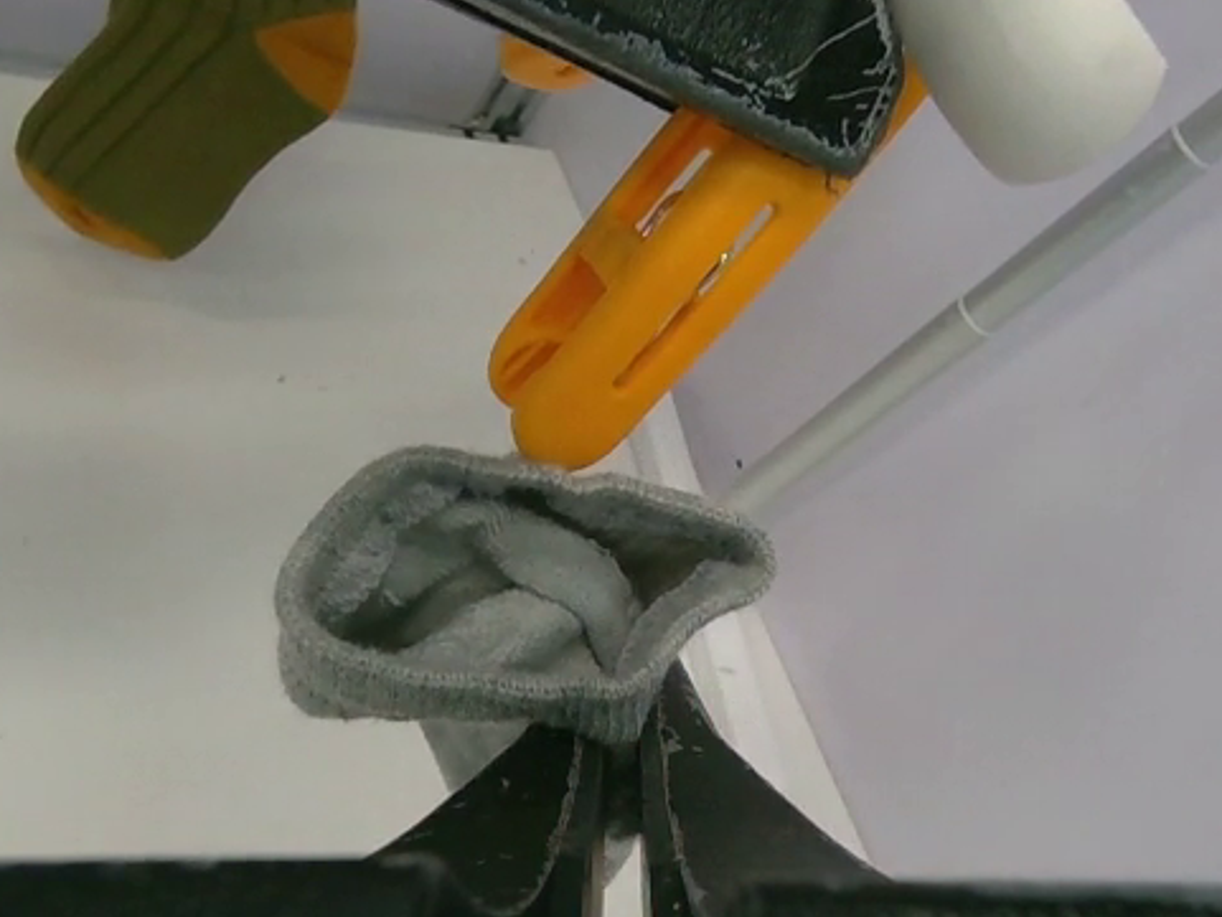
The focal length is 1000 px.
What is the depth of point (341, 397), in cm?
55.0
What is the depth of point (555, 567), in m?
0.126
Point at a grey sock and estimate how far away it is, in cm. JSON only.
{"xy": [501, 598], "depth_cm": 12.3}
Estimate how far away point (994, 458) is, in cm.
52.1
